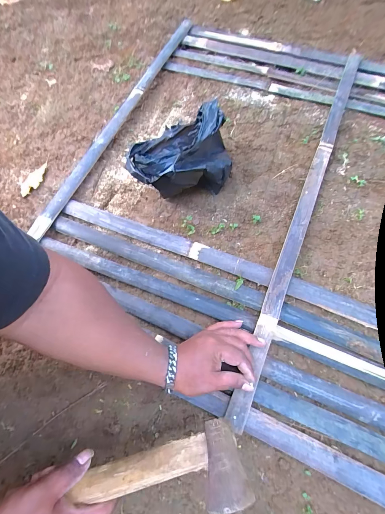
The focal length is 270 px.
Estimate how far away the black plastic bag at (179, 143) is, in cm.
52.0
